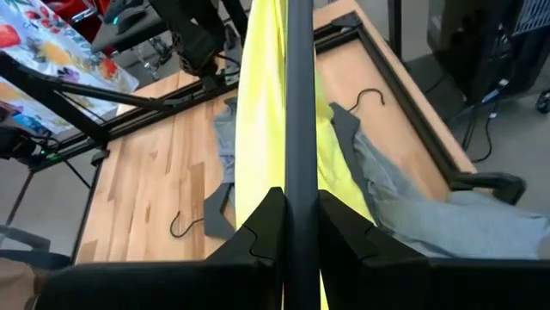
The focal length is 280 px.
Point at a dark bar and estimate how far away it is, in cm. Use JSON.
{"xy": [302, 296], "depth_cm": 8.2}
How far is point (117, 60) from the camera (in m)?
2.423
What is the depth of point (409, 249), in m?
0.063
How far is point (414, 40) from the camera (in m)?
1.560
